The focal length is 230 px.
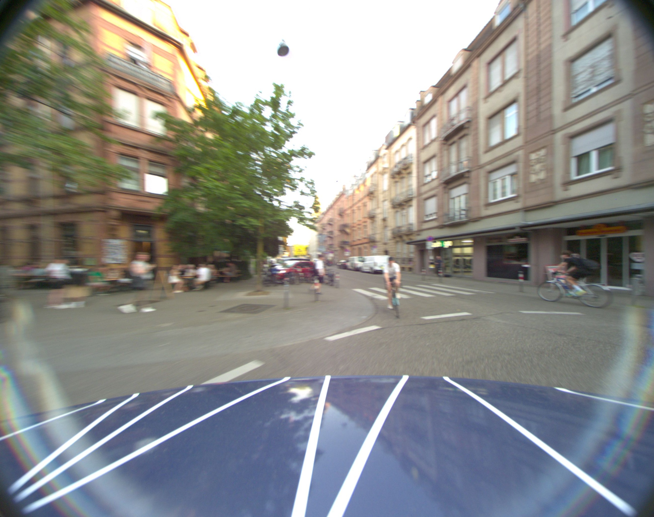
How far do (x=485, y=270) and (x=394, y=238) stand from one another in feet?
43.3

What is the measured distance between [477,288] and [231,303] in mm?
12586

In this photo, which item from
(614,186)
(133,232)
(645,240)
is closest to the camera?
(645,240)

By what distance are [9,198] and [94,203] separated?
23.6ft

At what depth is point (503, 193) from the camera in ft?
47.0

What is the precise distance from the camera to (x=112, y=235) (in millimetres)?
12923

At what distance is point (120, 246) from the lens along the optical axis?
13281 millimetres

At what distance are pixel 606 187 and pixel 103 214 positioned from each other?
24301mm

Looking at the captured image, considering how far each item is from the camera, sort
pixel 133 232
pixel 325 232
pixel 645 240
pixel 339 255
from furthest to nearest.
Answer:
pixel 325 232 > pixel 339 255 > pixel 133 232 > pixel 645 240

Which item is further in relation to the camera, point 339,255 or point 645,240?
point 339,255

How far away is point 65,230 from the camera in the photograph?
13.9 m

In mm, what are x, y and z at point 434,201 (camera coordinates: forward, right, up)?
(20671, 9550, 5319)

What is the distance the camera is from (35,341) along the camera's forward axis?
16.7 feet

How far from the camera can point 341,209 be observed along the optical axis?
2390 inches

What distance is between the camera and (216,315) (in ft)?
23.1

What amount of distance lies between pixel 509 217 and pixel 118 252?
2288cm

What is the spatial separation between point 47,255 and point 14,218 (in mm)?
3572

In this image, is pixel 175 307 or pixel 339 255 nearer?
pixel 175 307

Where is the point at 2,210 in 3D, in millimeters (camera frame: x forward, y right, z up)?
(14438, -20484, 3183)

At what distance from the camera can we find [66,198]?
13.1 meters

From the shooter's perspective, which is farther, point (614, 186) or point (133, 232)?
point (133, 232)

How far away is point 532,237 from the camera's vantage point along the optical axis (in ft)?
40.0

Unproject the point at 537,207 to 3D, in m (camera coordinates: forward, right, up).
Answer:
(11.90, 10.86, 2.77)
